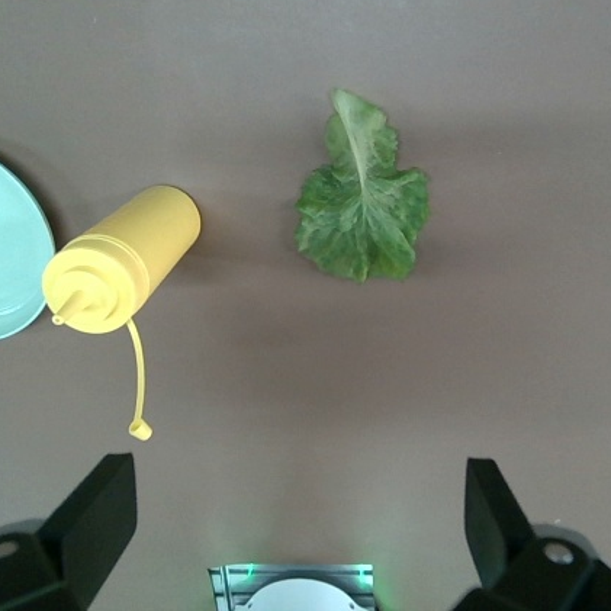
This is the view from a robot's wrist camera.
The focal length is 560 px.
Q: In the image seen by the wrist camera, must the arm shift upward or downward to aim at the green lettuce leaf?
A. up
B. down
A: A
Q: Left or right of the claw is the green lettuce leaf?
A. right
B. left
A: A
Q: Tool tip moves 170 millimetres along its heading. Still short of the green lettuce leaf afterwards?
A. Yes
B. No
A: A
